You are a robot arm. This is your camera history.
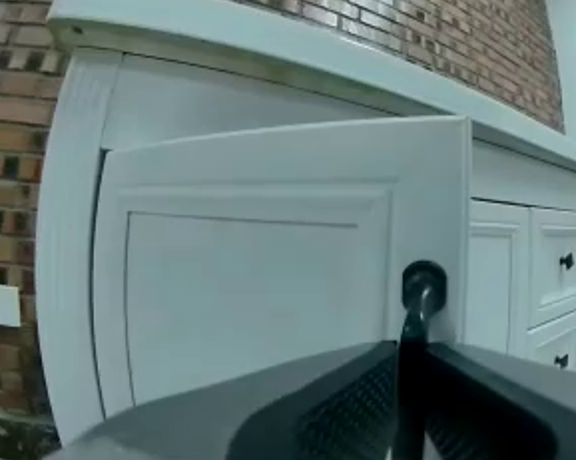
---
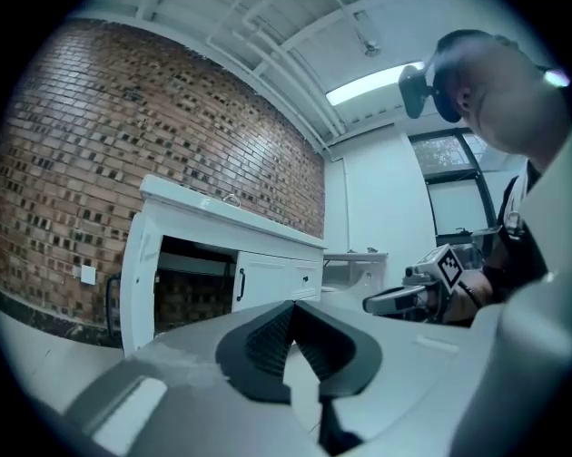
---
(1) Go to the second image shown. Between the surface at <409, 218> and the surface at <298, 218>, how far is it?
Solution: Roughly 1261 mm.
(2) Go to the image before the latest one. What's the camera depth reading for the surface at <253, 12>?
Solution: Its depth is about 238 mm.
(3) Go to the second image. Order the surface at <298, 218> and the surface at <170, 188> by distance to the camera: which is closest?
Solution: The surface at <170, 188> is closest.
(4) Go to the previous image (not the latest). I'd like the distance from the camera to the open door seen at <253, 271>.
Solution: Maybe 167 mm.
